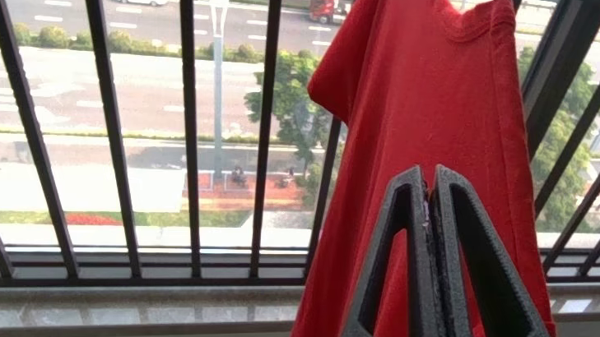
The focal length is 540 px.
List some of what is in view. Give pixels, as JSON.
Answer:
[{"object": "red shirt", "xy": [430, 67]}]

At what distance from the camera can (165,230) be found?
113.7 centimetres

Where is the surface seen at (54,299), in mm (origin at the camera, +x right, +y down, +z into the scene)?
(-493, 269, 1152)

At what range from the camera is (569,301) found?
4.574 ft

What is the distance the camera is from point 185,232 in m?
1.14

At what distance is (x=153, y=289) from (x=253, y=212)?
28.0 centimetres

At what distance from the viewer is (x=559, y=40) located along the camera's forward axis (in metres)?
1.03

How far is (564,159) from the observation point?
1233 millimetres

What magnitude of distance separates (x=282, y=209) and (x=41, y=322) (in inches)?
20.35

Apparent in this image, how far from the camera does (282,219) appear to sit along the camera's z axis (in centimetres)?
115.9

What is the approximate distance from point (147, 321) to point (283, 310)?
0.922ft

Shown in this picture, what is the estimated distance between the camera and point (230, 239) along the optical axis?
3.841 ft

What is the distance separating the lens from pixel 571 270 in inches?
56.57

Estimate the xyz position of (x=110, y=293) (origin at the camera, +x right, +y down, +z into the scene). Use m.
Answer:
(-0.392, 0.265, 1.174)
